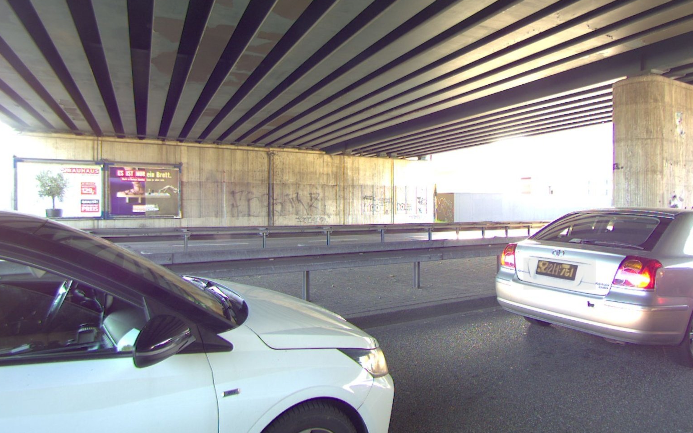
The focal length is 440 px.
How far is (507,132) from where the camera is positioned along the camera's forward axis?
83.4ft

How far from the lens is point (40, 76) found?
1287 cm

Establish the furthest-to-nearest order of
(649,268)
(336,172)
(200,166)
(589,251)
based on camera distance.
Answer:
1. (336,172)
2. (200,166)
3. (589,251)
4. (649,268)

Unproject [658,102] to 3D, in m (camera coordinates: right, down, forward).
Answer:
(8.54, -3.03, 12.61)

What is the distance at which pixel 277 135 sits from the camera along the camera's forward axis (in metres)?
27.2

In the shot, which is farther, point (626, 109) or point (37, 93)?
point (37, 93)

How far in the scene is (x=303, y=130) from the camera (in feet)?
77.7

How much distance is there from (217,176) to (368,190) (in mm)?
10857

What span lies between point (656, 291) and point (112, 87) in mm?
15395

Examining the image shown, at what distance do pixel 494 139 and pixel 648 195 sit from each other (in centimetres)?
1608

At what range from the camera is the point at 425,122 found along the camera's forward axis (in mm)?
22668

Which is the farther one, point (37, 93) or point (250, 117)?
point (250, 117)

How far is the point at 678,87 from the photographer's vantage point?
13.3 m

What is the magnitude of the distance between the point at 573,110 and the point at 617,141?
7351 millimetres

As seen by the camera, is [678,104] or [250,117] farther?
[250,117]

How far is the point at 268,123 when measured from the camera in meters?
21.3

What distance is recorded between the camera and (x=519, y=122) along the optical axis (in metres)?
22.1

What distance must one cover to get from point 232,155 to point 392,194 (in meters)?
12.4

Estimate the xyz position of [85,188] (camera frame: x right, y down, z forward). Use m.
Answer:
(-13.19, -1.36, 21.70)

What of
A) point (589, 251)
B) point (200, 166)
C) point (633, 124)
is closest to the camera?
point (589, 251)

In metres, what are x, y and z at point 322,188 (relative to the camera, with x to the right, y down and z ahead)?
(-1.65, -1.82, 29.44)

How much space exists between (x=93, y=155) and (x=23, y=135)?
3063 mm

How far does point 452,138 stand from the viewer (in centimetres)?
2834
